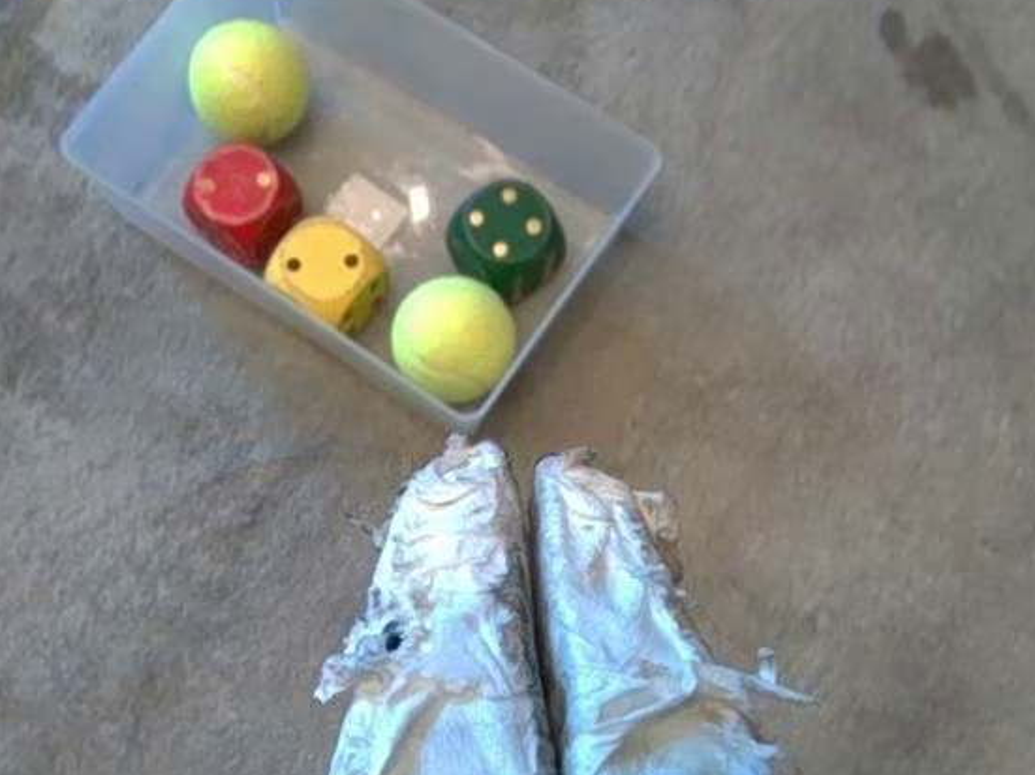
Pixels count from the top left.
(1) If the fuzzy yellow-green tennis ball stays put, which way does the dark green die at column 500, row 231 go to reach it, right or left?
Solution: left
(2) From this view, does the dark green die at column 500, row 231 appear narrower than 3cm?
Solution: No.
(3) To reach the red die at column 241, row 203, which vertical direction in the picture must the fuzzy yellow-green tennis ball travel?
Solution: down
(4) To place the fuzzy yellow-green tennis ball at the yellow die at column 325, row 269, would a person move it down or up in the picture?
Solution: down
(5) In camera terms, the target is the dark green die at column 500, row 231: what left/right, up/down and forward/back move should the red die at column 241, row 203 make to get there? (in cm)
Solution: 13.8 to the right, 1.7 down and 0.8 back
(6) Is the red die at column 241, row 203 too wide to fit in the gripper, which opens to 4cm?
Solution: Yes.
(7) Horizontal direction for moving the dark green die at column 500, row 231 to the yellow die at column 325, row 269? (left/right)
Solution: left
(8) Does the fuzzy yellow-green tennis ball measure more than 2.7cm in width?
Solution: Yes.
